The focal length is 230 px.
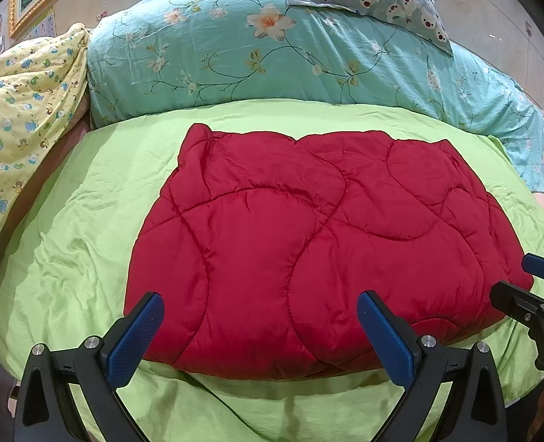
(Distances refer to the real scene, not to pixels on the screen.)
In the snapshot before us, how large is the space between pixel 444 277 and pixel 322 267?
0.113 metres

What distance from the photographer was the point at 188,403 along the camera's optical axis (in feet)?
0.480

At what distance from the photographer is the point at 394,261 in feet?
0.543

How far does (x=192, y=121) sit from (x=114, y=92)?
29.9 cm

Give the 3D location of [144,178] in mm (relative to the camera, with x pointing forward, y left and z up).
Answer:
(387, 244, 83)

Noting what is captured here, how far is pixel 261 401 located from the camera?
17.2cm

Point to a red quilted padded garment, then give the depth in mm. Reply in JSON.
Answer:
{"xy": [308, 236], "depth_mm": 188}

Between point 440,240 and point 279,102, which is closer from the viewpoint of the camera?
point 440,240

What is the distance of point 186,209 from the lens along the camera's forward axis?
20.9 cm

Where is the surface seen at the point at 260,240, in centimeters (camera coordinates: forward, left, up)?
(18.5, 0.9, -1.6)

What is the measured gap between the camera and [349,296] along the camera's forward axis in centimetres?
15.3

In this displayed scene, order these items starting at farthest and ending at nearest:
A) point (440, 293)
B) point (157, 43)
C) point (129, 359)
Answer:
point (157, 43), point (440, 293), point (129, 359)

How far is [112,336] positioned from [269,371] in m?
0.124

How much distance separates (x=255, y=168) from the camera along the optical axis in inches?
9.61

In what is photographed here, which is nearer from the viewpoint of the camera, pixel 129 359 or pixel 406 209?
pixel 129 359

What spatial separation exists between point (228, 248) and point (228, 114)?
44.3 cm

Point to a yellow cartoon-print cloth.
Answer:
[23, 106]

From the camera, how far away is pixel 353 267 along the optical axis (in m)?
0.166

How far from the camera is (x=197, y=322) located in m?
0.149

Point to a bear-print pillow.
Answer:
(382,2)

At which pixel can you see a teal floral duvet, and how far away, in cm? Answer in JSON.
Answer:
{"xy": [271, 58], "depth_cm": 47.0}

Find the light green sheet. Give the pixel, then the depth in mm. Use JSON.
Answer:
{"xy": [85, 214], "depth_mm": 329}
